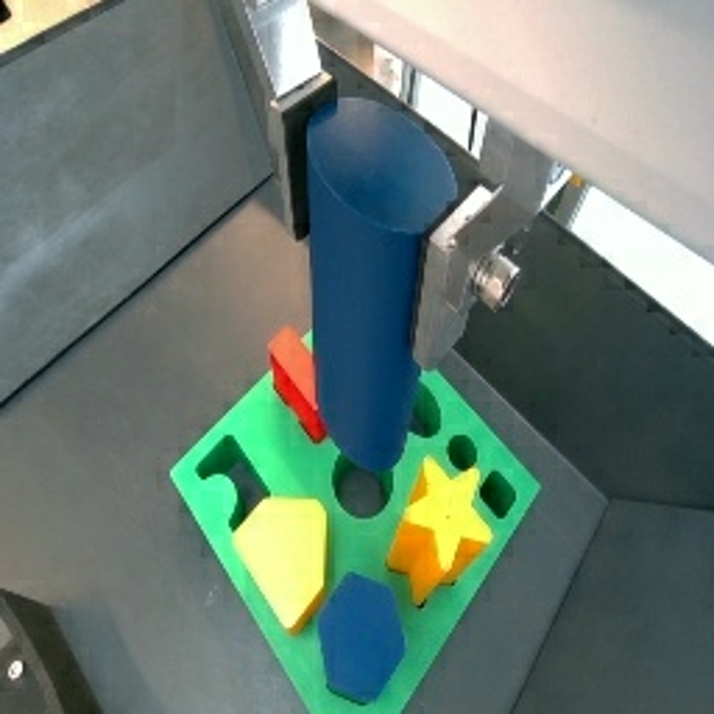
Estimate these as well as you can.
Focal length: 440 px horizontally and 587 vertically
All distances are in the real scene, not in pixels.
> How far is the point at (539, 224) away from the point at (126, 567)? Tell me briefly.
Close to 0.435m.
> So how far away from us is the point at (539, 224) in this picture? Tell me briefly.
0.383m or so.
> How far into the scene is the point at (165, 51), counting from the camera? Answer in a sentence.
The camera is 0.513m from the point at (165, 51).
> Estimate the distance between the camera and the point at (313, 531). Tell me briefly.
Depth: 0.309m.
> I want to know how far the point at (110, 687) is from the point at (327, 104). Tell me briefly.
Estimated: 0.386m.
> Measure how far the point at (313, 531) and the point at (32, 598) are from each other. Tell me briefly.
About 0.269m apart.
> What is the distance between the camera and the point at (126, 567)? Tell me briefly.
Somewhere near 0.389m.
